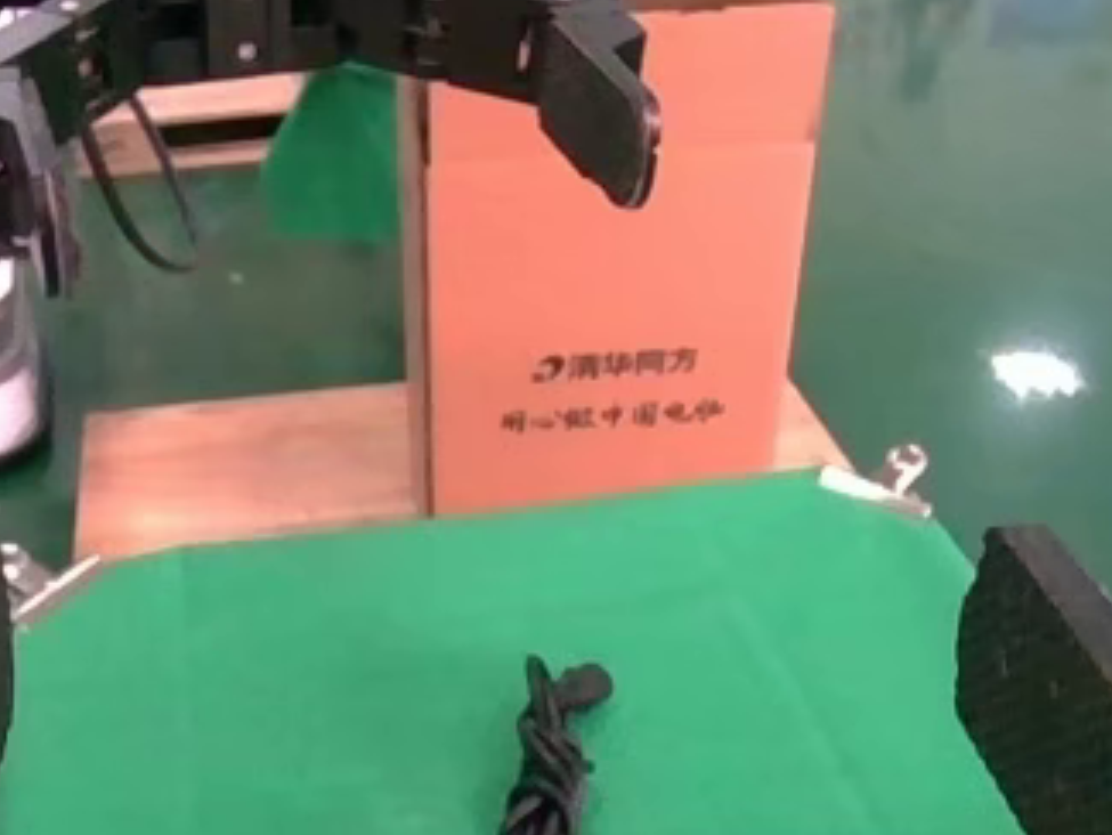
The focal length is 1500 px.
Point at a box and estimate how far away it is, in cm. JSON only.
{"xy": [597, 313], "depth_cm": 157.8}
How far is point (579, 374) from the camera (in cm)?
162.1
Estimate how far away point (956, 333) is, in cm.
224.0
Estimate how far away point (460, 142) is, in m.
1.465
